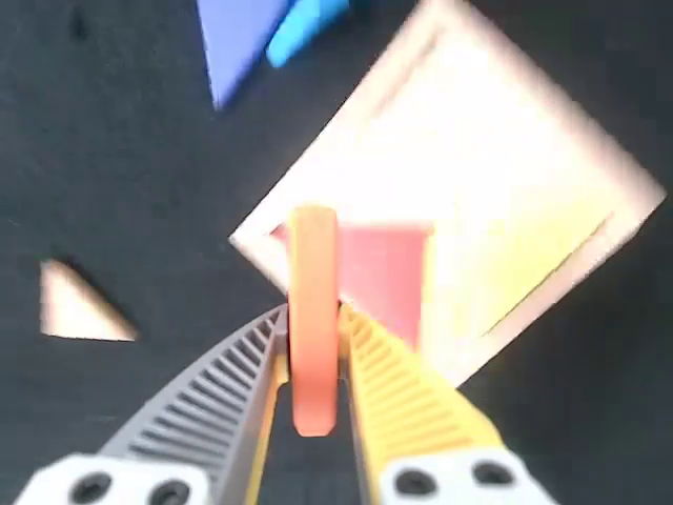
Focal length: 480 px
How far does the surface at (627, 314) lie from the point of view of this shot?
~8.1 inches
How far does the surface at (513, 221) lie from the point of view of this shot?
~7.8 inches
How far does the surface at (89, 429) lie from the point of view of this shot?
~9.4 inches
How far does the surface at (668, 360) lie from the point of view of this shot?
~8.3 inches
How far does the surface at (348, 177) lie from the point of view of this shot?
~7.8 inches
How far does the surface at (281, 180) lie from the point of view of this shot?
~7.9 inches
